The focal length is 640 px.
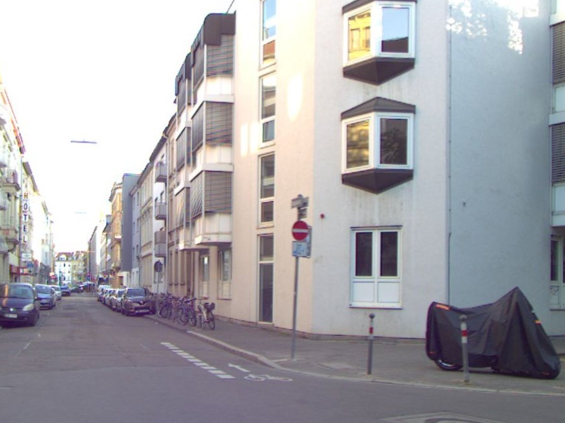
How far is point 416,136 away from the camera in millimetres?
18204

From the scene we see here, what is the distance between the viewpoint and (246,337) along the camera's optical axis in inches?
693

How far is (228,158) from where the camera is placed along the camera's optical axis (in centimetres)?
2769

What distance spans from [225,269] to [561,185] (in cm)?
1295

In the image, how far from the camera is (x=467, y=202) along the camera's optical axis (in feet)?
61.2

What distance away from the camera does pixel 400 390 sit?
9624mm

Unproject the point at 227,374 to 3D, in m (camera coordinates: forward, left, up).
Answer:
(10.42, 0.90, -2.57)

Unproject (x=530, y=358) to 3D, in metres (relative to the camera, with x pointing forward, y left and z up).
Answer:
(11.90, -4.17, -2.47)

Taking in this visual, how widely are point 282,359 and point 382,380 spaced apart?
304 centimetres

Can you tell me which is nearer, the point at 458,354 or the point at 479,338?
the point at 458,354

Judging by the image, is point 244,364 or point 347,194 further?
point 347,194

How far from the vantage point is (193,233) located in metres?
28.8

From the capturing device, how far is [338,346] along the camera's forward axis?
1504 cm

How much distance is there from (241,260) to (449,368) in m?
14.0

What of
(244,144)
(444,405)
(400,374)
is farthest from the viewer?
(244,144)

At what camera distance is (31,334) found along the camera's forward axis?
16808 millimetres

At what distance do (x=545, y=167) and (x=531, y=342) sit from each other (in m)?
10.4

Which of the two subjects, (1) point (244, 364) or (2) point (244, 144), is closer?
(1) point (244, 364)

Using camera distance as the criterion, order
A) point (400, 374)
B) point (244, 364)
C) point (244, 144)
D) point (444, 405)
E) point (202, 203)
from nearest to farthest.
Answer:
1. point (444, 405)
2. point (400, 374)
3. point (244, 364)
4. point (244, 144)
5. point (202, 203)

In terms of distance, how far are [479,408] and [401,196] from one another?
10.4m

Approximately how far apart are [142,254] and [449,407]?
5323 cm

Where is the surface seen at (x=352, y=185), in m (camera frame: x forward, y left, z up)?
(18.52, -1.82, 0.65)

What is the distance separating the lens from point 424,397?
888cm
